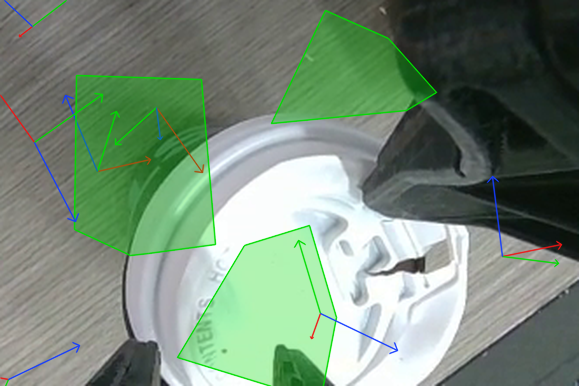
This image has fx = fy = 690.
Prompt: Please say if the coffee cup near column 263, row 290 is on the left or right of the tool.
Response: right

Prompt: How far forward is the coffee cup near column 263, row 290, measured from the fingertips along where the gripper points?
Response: roughly 25 mm

